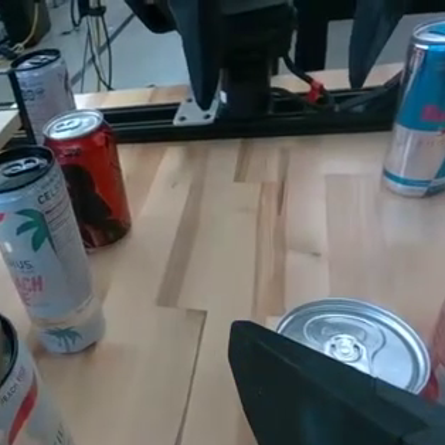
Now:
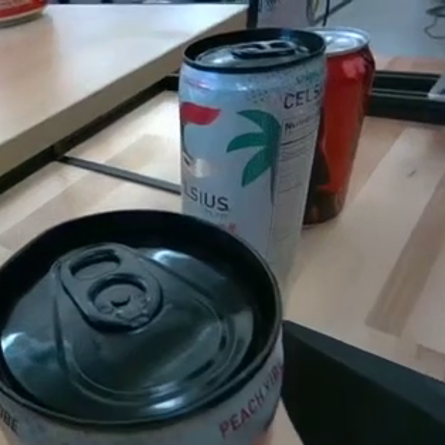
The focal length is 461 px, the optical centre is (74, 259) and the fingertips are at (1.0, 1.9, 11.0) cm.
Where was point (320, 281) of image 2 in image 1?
[125, 281]
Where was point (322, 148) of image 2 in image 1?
[97, 193]
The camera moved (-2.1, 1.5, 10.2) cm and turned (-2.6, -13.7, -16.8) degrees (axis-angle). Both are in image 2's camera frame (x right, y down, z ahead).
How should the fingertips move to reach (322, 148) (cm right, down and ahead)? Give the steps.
Match in image 1: (97, 193)
Lens distortion: small
Corrected for the turn = (97, 193) rotated by (2.6, 13.7, 16.8) degrees = (233, 195)
Parallax in x = 233 − 322 = -89 px
Pixels from centre = 233 − 74 = 159 px
Depth = (focal length × move right − pixels from centre × move ahead) ÷ parallax = (461 × (-2.1) − 159 × 10.2) ÷ (-89) = (-968.1 − 1621.8) ÷ (-89) = -2589.9 ÷ (-89) = 29.1 cm
Right of the camera ≈ 15.8 cm
Down from the camera ≈ -7.1 cm
Offset = (right, down, depth) − fingertips = (15.8, -7.1, 29.1) − (1.0, 1.9, 11.0) = (14.8, -9.0, 18.1) cm
Between the fingers? no
